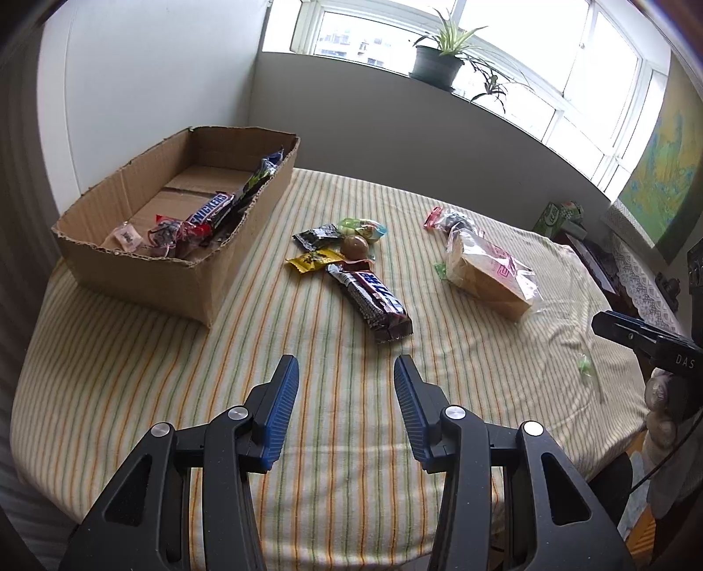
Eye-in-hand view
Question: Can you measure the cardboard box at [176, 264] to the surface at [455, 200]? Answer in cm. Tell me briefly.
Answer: The distance is about 90.8 cm.

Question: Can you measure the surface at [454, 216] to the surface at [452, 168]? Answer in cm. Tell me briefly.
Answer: The distance is about 56.4 cm.

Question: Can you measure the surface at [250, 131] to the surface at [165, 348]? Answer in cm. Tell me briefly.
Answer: The distance is about 28.6 cm.

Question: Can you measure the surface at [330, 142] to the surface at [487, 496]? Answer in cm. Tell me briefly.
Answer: The distance is about 82.2 cm.

